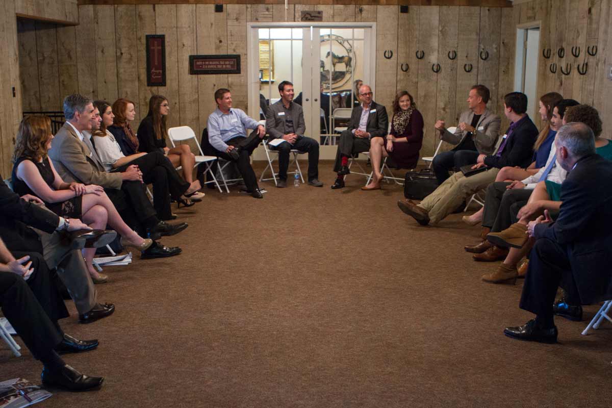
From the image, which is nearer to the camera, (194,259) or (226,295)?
(226,295)

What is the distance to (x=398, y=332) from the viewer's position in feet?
12.2

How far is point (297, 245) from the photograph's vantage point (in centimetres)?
569

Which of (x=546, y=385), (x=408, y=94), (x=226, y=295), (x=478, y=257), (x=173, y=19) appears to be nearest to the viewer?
(x=546, y=385)

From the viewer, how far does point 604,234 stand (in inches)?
126

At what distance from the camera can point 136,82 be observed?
33.4 feet

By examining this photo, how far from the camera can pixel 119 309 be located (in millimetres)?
4113

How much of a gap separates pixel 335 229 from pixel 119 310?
262 centimetres

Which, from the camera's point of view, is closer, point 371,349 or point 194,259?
point 371,349

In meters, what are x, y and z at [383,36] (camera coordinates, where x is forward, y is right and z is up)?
(10.12, 1.19, 2.55)

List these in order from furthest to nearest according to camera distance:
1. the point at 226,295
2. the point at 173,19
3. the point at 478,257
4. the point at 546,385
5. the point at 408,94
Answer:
the point at 173,19 → the point at 408,94 → the point at 478,257 → the point at 226,295 → the point at 546,385

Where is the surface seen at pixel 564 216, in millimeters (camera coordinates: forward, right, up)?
(3256, 1266, -61)

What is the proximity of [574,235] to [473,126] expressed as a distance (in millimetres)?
4056

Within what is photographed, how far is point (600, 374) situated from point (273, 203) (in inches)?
187

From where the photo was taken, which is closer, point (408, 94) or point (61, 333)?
point (61, 333)

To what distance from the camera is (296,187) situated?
27.7 feet

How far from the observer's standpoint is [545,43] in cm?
852

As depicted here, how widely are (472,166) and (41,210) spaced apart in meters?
3.87

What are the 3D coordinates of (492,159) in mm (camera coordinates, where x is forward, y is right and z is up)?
(5867, 1651, 390)

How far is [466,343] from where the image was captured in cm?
356

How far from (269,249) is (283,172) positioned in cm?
316

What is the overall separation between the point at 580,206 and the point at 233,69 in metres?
7.67

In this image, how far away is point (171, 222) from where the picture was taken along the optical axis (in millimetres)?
6500
